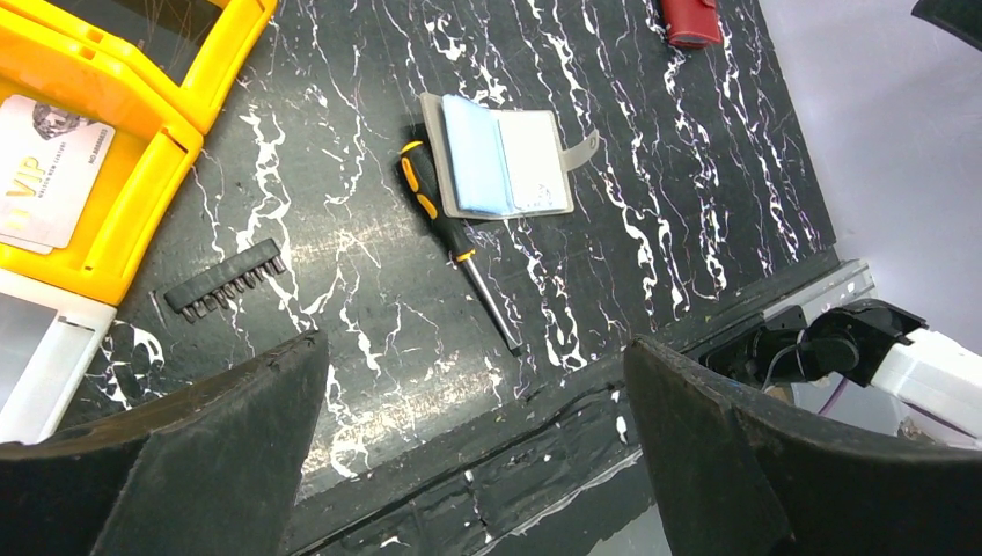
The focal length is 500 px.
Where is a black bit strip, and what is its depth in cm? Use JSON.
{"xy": [226, 278], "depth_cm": 33.9}
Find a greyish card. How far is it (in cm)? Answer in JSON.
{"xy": [535, 162], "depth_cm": 46.7}
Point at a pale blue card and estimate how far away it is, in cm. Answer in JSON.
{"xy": [475, 152], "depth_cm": 41.6}
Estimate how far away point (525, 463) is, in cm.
43.5
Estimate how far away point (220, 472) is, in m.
0.089
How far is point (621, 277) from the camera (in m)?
0.514
